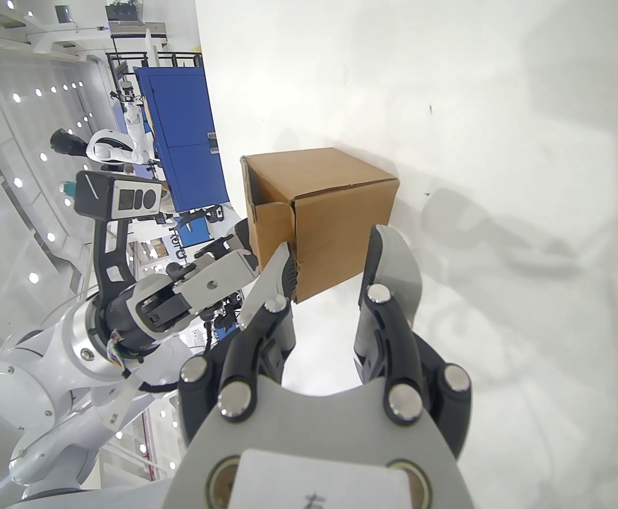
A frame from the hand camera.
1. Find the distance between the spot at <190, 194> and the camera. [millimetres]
1122 millimetres
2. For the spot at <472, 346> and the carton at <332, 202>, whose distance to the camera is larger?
The spot at <472, 346>
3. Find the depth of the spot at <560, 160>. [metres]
0.088 metres
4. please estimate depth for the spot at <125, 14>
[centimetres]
348.3 centimetres
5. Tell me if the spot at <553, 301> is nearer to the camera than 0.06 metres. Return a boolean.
False
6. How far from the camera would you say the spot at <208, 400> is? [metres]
0.063 metres
